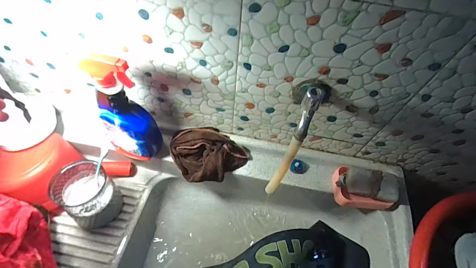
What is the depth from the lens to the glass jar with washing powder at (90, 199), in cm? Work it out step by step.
Edges: (66, 165), (105, 225)
Actual size across the line of sight: about 15.4 cm
Apparent size = sqrt((105 - 66)^2 + (225 - 165)^2) = 72 px
Focal length: about 250 px
Distance from the camera = focal length * actual size / apparent size = 250 * 15.4 / 72 = 53.5 cm
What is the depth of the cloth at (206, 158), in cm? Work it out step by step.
Edges: (170, 155), (252, 155)
Actual size across the line of sight: about 19.4 cm
Apparent size = 252 - 170 = 82 px
Distance from the camera = focal length * actual size / apparent size = 250 * 19.4 / 82 = 59.1 cm
